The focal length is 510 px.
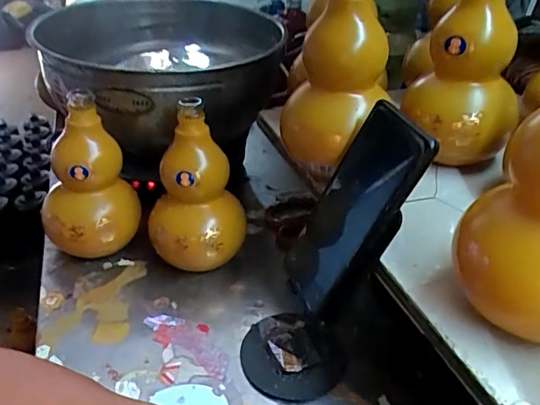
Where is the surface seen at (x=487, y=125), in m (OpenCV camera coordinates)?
(0.185, -0.066, 0.436)

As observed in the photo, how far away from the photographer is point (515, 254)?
0.287m

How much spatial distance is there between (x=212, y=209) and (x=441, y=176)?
232 millimetres

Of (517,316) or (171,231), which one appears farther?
(171,231)

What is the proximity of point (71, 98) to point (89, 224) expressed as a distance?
12.6 centimetres

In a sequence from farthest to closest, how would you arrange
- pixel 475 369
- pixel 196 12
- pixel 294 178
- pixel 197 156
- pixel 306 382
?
pixel 294 178 → pixel 196 12 → pixel 197 156 → pixel 306 382 → pixel 475 369

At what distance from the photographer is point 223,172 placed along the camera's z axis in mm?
524

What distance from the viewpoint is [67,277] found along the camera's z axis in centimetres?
53.1

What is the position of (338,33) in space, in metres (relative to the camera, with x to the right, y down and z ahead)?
(0.056, -0.137, 0.415)

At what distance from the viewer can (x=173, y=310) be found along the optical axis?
1.608ft

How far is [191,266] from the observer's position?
529 millimetres

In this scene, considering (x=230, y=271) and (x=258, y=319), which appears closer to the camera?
(x=258, y=319)

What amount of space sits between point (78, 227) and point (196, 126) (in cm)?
16.1

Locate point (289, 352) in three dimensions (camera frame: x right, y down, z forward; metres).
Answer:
(0.016, 0.130, 0.441)

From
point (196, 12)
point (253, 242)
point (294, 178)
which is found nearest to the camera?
point (253, 242)

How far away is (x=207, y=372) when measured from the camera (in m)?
0.434

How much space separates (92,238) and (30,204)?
78.8 centimetres

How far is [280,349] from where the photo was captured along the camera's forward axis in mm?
445

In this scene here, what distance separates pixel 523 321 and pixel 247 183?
1.581 feet

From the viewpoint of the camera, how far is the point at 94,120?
0.500 meters

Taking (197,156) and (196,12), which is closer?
(197,156)

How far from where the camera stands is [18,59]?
2328mm

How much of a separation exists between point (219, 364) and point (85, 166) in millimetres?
229
